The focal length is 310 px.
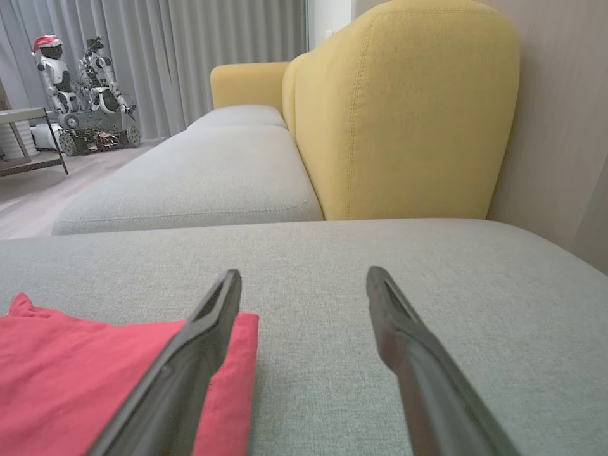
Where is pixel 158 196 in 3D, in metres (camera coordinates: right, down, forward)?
(-0.302, -0.066, 0.651)

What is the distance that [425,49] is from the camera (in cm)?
48.8

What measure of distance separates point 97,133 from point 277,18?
2.128 m

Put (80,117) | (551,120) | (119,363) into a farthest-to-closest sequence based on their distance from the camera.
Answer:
(80,117), (551,120), (119,363)

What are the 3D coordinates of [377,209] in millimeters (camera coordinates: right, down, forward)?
(137, -34, 589)

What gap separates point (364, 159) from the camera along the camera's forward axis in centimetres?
55.4

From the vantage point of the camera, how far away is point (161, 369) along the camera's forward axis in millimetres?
68

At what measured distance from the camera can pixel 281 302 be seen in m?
0.275

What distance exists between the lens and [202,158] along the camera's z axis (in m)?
0.875

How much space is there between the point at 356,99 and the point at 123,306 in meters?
0.449

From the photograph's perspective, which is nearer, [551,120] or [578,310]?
[578,310]

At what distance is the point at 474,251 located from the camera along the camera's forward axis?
0.375 metres

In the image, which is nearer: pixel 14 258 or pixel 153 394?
pixel 153 394

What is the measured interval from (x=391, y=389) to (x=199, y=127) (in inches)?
63.48

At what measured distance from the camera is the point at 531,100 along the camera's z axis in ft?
1.753

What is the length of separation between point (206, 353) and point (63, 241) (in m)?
0.458

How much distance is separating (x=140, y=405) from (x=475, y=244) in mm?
418

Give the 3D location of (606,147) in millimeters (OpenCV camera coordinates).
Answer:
(405, -109, 417)

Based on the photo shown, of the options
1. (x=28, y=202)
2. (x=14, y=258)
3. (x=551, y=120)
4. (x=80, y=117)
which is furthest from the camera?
(x=80, y=117)

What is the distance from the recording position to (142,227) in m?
0.608

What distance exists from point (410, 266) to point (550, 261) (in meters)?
0.176

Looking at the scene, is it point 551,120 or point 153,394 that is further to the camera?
point 551,120

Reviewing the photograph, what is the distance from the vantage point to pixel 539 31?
0.513 meters
